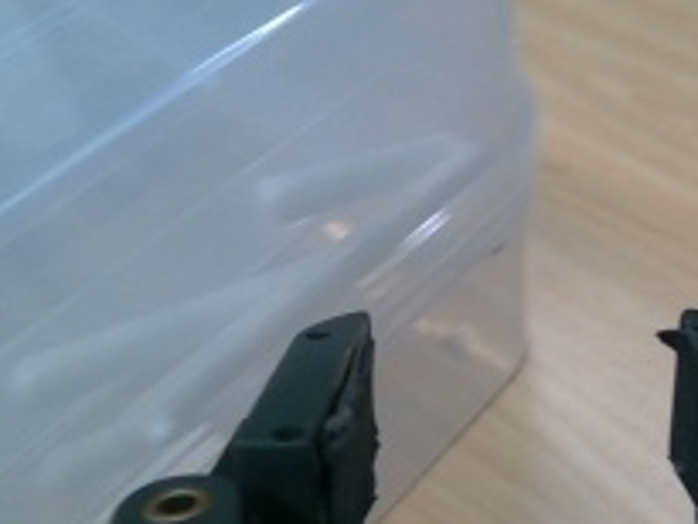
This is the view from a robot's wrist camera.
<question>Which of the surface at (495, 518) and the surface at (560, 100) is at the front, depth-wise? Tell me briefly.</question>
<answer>The surface at (495, 518) is nearer the lens.</answer>
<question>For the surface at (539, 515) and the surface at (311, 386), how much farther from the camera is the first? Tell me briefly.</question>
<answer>Roughly 15.6 cm.</answer>
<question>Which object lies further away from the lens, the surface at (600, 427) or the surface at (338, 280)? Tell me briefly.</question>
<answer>The surface at (600, 427), by depth.</answer>
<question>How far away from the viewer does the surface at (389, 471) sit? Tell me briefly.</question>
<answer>That's 24.8 cm.</answer>
